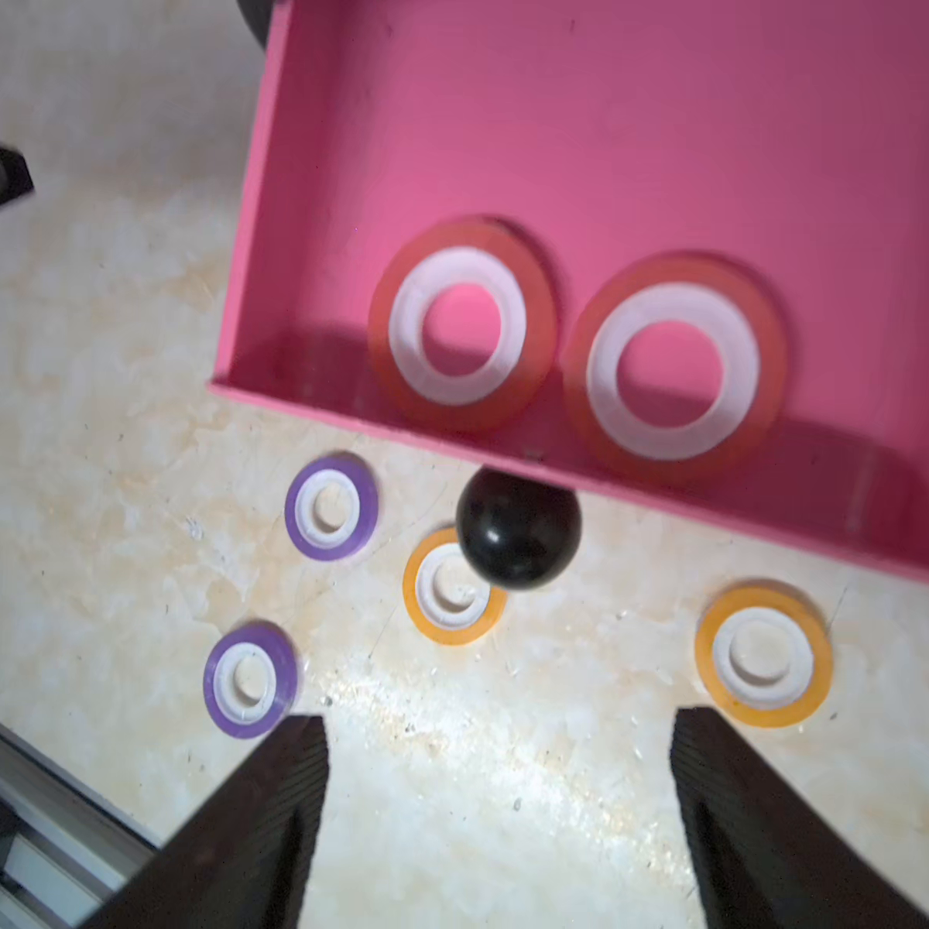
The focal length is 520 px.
Trading the positions of the purple roll at column 325, row 543 and the glossy black knob at column 515, row 514, which of them, the purple roll at column 325, row 543 or the glossy black knob at column 515, row 514, moves to the left? -> The glossy black knob
Treated as a south-up map, would the purple roll at column 325, row 543 lie to the north of the orange tape roll at column 469, row 249? -> Yes
Assuming they are the same real size, which would fill more of this camera's frame, the orange tape roll at column 469, row 249 or the purple roll at column 325, row 543? -> The orange tape roll
Suppose this picture is shown in an ordinary, unmirrored preview. Does the purple roll at column 325, row 543 appear on the left or right side of the orange tape roll at column 469, row 249? -> Left
